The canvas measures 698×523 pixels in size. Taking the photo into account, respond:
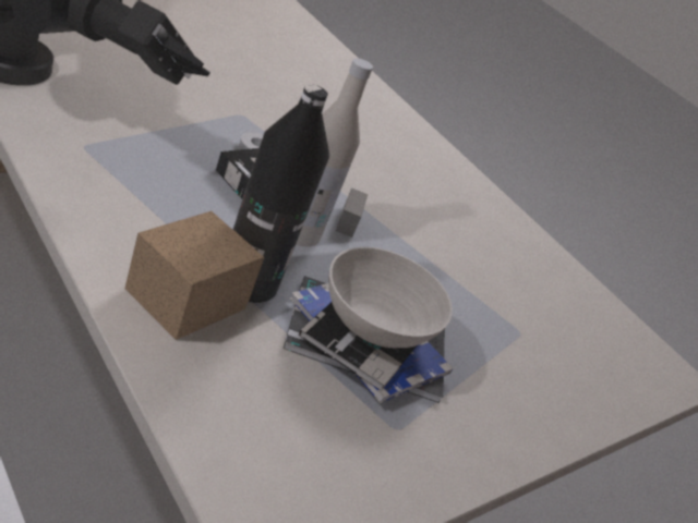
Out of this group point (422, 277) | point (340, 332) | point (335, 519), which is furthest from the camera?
point (422, 277)

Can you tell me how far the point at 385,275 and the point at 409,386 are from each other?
17.9cm

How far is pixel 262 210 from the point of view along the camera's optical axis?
39.24 inches

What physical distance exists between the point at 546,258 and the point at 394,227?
31.5 cm

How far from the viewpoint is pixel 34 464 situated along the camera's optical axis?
60.20 inches

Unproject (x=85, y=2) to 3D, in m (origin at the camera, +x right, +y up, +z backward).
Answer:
(-0.356, 0.350, -1.055)

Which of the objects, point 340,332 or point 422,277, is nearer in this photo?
point 340,332

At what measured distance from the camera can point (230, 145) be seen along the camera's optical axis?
1.39 meters

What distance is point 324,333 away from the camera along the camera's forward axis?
103.1 centimetres

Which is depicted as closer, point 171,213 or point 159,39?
point 159,39

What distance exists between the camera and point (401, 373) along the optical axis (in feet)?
3.41

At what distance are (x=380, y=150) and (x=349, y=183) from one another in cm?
17.7

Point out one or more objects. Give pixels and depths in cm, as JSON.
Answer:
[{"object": "block", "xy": [351, 213], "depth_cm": 127.2}, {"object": "box", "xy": [192, 272], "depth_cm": 94.1}, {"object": "bowl", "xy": [387, 298], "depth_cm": 112.3}, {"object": "bottle", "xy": [284, 187], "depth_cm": 97.2}]

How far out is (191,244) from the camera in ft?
3.22

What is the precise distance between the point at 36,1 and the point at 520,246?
0.91 m

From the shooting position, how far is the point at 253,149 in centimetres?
133.0

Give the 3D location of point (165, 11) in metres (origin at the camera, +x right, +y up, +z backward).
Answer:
(-0.411, 0.560, -1.749)

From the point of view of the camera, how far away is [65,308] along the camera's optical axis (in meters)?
1.87
